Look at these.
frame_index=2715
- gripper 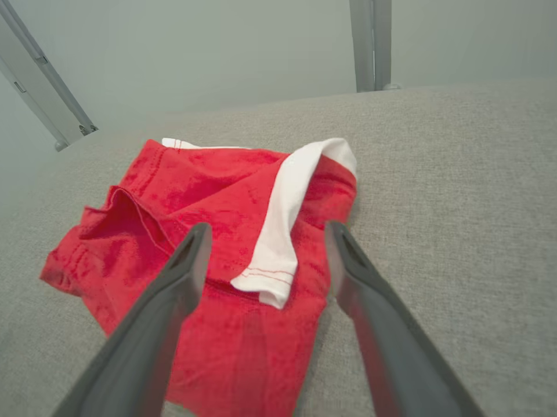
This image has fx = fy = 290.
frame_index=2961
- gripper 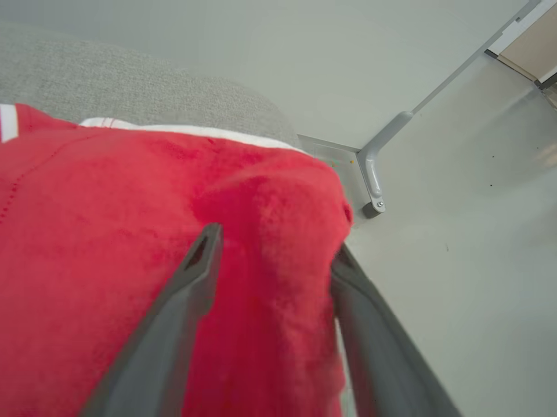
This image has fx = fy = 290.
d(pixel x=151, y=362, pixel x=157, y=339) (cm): 0.5
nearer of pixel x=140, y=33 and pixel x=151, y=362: pixel x=151, y=362
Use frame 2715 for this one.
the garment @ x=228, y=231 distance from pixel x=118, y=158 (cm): 29.5
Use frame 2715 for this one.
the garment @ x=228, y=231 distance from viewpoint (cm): 17.1
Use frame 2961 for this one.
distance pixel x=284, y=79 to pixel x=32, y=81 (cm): 52.3
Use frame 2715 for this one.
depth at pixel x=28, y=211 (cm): 34.4
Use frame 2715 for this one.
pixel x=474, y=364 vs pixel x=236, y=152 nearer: pixel x=474, y=364
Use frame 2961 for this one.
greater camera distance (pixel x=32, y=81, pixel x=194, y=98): pixel x=194, y=98
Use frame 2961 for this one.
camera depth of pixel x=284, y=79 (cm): 63.3
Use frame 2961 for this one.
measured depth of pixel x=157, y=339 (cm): 6.5
